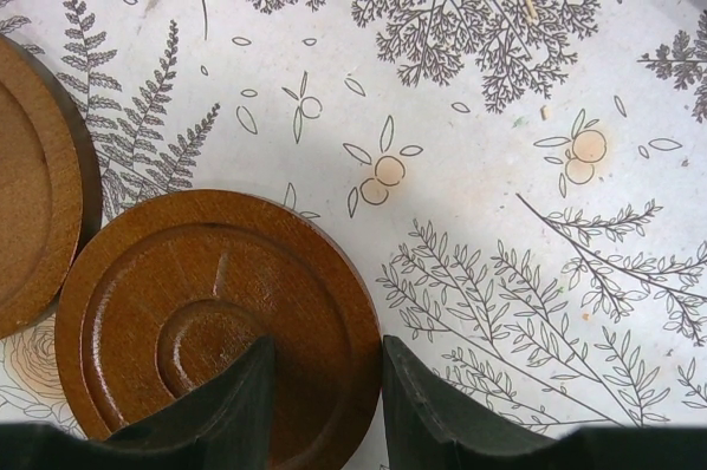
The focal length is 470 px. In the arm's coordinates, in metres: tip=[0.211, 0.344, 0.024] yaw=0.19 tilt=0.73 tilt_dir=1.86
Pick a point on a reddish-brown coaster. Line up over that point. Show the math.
Reddish-brown coaster: pixel (27, 174)
Where the gripper would land: (329, 348)
Gap right in the picture ≈ -0.096 m
Gap up in the picture ≈ 0.055 m
Picture right, in the arm's axes = (cos(yaw), sin(yaw)) = (cos(0.19), sin(0.19)) = (0.982, 0.189)
Picture up, in the arm's axes = (-sin(yaw), cos(yaw)) = (-0.189, 0.982)
Move = gap right × picture right + gap up × picture up = -0.096 × (0.982, 0.189) + 0.055 × (-0.189, 0.982) = (-0.105, 0.036) m
Goal = tip + move = (0.211, 0.344) + (-0.105, 0.036) = (0.106, 0.380) m
Distance to move = √((-0.105)² + 0.036²) = 0.111 m
Already lined up (within 0.02 m)? 0.111 ≥ 0.02, so no
